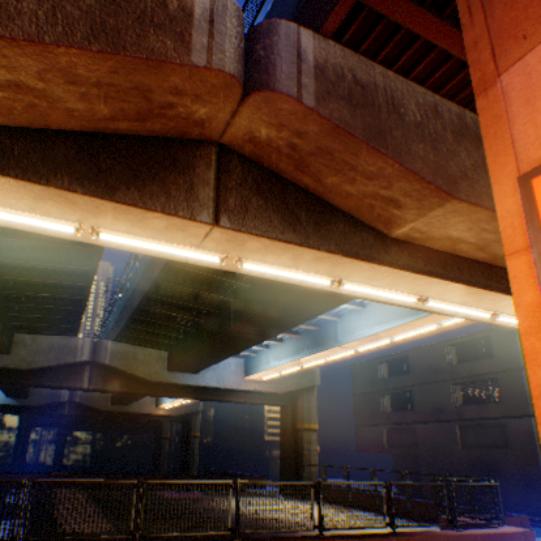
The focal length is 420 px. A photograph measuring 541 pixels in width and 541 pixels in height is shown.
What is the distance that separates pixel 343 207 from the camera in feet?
25.9

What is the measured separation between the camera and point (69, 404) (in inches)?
1795

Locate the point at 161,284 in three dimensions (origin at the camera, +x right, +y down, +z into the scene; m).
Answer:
(-4.46, 0.61, 16.50)

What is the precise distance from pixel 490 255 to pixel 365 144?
4.22 metres

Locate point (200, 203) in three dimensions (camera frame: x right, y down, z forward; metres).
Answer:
(-1.13, -1.02, 6.59)

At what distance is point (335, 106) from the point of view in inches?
261

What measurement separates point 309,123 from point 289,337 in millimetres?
18171

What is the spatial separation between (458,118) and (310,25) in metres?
3.04

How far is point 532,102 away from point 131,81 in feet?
14.4

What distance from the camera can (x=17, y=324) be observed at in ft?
68.7

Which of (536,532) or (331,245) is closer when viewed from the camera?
(331,245)

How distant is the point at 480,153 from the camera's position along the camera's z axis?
8037 mm

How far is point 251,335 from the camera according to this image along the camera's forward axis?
18.0m

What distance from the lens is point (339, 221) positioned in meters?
7.88

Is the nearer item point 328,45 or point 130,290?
point 328,45

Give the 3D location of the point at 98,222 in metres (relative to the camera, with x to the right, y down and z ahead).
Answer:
(-2.72, -0.73, 6.40)

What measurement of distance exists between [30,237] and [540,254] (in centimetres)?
1387

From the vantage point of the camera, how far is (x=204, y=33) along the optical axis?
19.3 feet

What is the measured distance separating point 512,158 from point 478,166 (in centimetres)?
480

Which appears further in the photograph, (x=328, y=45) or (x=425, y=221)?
(x=425, y=221)

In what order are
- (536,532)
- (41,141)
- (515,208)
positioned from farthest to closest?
(536,532), (41,141), (515,208)

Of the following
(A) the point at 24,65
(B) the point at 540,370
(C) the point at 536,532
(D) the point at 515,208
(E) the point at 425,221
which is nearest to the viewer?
(B) the point at 540,370

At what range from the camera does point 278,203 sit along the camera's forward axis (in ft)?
24.1
